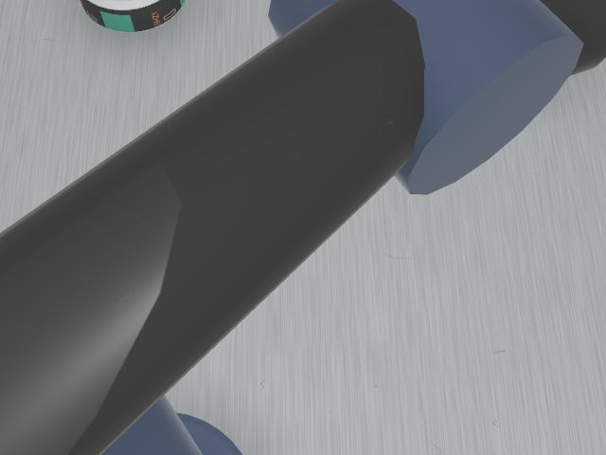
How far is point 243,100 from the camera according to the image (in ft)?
0.757

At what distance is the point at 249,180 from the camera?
0.218 meters

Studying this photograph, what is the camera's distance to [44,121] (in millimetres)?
541

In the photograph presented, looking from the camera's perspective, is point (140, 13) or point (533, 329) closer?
point (533, 329)

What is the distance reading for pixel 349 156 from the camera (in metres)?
0.240

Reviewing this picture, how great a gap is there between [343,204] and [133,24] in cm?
37.4

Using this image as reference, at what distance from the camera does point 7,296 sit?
184mm

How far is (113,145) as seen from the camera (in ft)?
1.749

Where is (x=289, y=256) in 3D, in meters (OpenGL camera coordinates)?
(-0.004, -0.009, -0.232)

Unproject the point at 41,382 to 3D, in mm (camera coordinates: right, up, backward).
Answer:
(-63, -37, -178)

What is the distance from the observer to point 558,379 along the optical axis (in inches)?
18.47

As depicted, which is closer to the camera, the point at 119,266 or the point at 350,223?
the point at 119,266

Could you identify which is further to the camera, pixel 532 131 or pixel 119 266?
pixel 532 131

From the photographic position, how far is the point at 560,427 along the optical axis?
0.457m

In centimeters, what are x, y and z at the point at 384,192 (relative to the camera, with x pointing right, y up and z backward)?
(5.8, 2.4, -52.0)

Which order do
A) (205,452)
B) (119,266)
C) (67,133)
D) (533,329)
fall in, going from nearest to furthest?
(119,266), (205,452), (533,329), (67,133)

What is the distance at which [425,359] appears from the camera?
0.473m

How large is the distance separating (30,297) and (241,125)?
8.0cm

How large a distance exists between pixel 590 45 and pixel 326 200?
13.7cm

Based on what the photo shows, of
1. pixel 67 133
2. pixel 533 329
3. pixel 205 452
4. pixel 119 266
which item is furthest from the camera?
pixel 67 133

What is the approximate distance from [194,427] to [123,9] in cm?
30.8

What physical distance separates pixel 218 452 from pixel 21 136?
10.85 inches

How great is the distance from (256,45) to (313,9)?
291 mm
